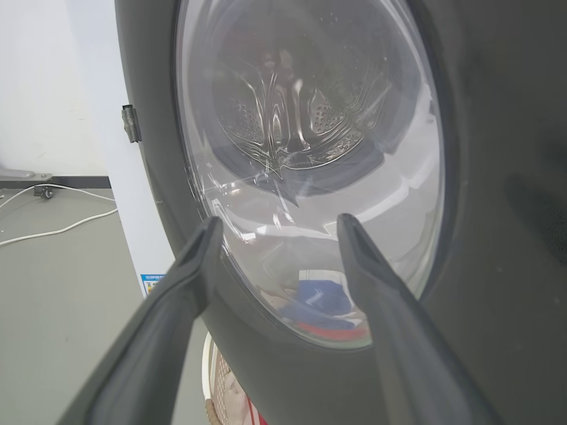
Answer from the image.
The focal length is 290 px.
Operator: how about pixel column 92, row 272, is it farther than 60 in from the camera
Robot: No
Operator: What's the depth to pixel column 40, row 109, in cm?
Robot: About 91.6 cm
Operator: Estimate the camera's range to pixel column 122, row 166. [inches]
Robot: About 17.1 in
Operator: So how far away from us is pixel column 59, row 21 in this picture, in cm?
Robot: About 76.4 cm
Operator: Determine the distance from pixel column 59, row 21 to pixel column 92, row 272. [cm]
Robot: About 69.2 cm
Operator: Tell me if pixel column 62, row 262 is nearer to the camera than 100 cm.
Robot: Yes
